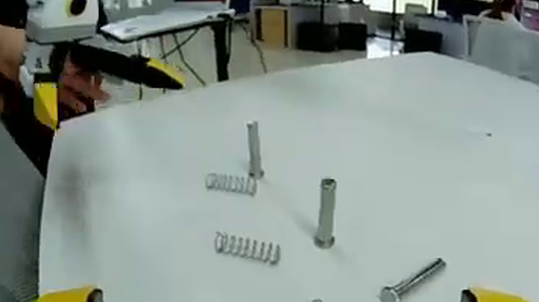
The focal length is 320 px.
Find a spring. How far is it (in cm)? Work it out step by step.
Position in the image: (246, 248)
Edges: (214, 241), (280, 256)
Size in pixels = sqrt((280 - 214)^2 + (256 - 241)^2) = 68 px
True size: about 5.8 cm
Depth = focal length * true size / size in pixels = 320 * 5.8 / 68 = 27.3 cm
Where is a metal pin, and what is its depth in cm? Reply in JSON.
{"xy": [324, 199], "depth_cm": 24.6}
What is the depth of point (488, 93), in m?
0.709
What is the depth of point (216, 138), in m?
0.463
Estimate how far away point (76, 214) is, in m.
0.299
